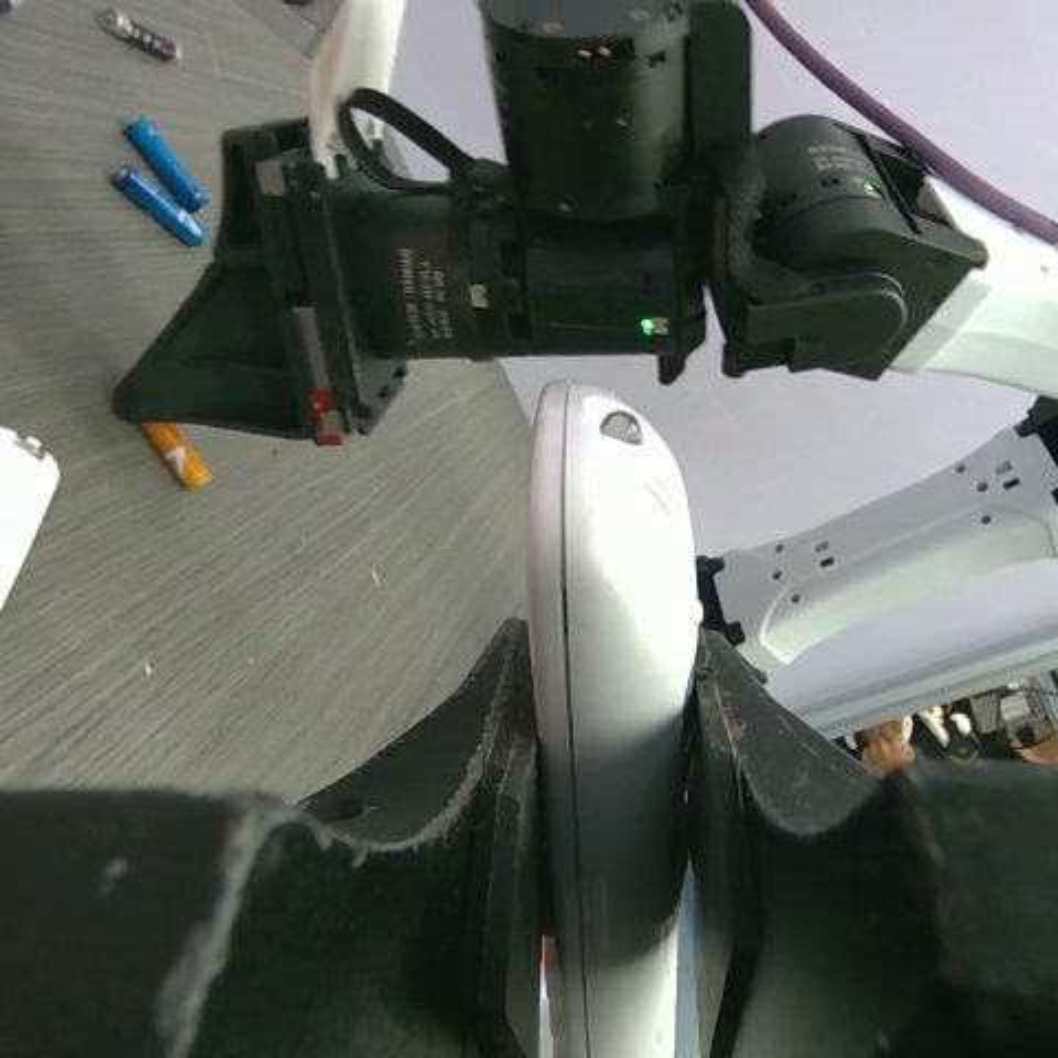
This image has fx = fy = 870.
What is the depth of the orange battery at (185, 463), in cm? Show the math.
Physical size: about 2.8 cm
Endpoints: (156, 423), (202, 486)
Size in the image = sqrt((202 - 156)^2 + (486 - 423)^2) = 78 px
Distance = focal length * physical size / size in the image = 870 * 2.8 / 78 = 31.2 cm
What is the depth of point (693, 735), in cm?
11.1
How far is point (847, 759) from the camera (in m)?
0.088
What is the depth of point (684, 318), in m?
0.285
